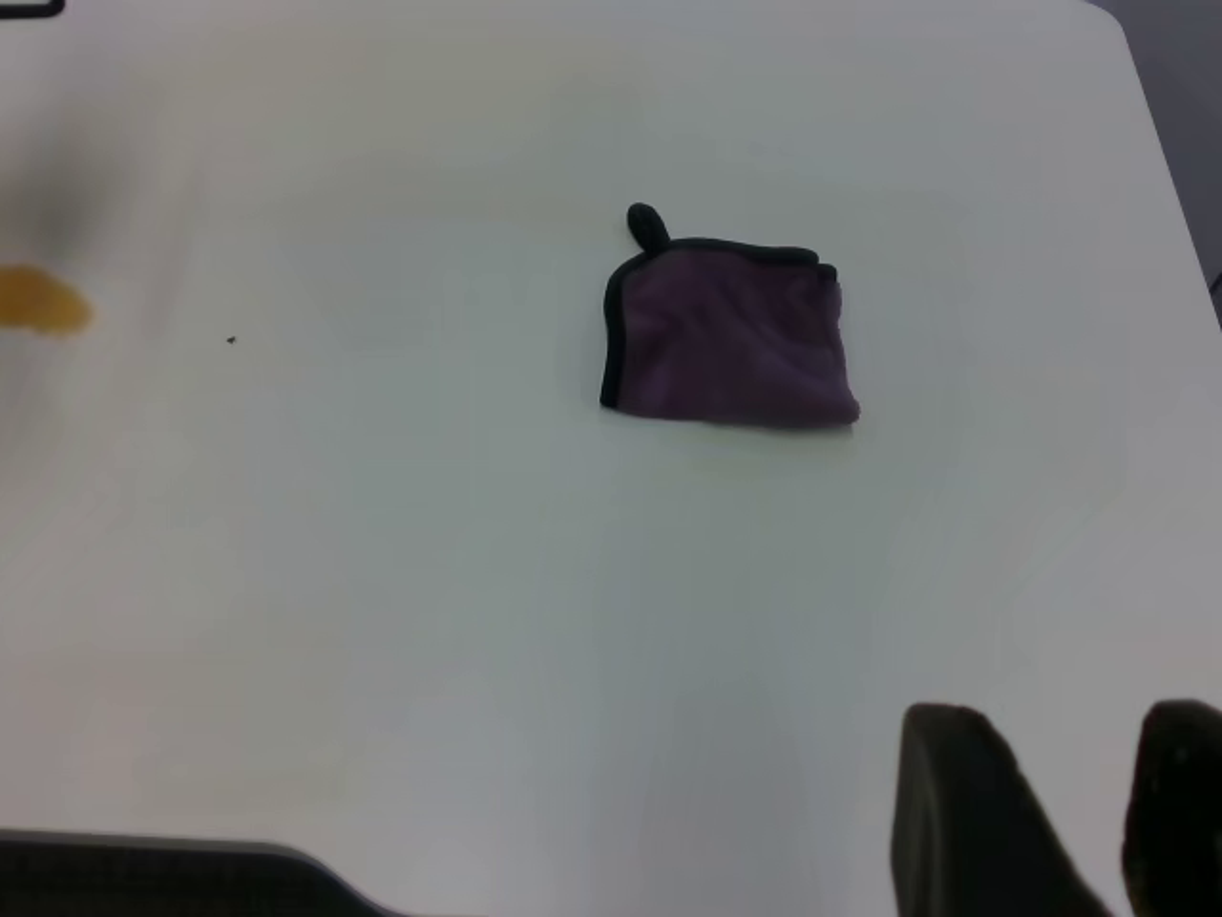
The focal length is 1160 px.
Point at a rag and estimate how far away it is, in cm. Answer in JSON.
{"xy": [736, 354], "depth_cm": 57.7}
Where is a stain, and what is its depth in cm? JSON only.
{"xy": [39, 300], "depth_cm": 59.1}
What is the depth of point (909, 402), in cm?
59.3
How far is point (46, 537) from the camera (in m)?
0.52
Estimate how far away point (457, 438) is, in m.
0.56
